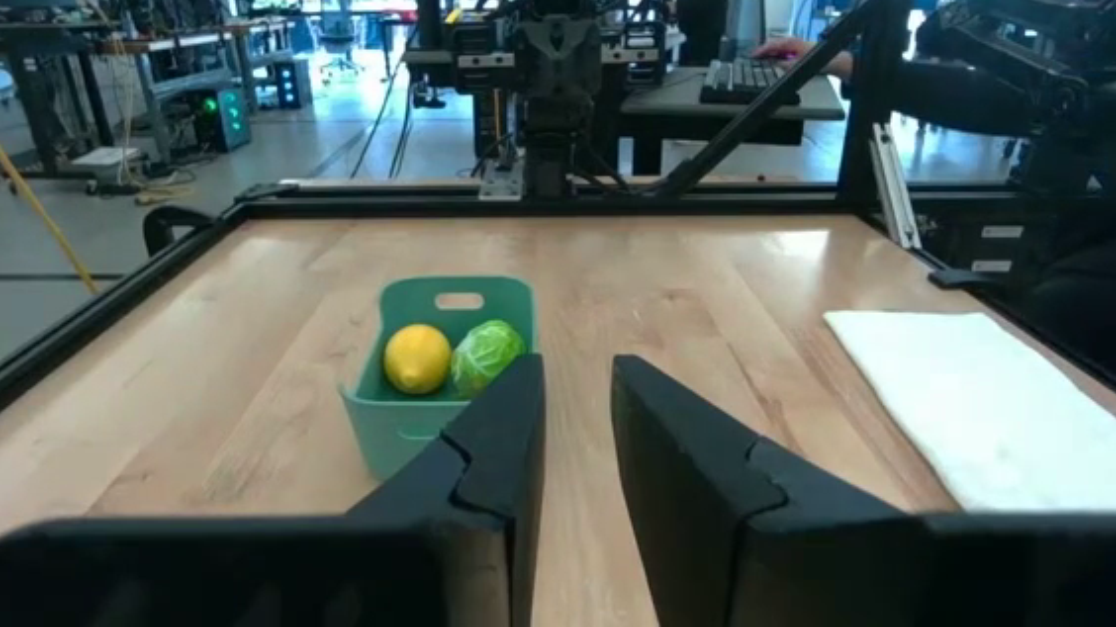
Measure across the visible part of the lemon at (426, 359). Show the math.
Real size ≈ 3.9 cm
Edges: (384, 359), (450, 359)
Apparent size = 450 − 384 = 66 px
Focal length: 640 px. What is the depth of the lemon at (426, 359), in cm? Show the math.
Distance from the camera = focal length × real size ÷ apparent size = 640 × 3.9 ÷ 66 = 37.8 cm
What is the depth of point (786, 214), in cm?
74.6
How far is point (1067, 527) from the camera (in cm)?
3.5
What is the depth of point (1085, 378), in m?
0.42
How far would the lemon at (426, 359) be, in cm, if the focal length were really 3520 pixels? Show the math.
Distance from the camera = focal length × real size ÷ apparent size = 3520 × 3.9 ÷ 66 = 208.0 cm
